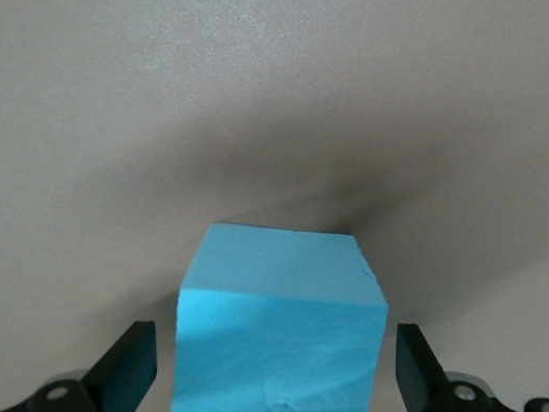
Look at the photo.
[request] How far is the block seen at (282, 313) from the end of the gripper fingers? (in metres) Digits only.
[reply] 0.051
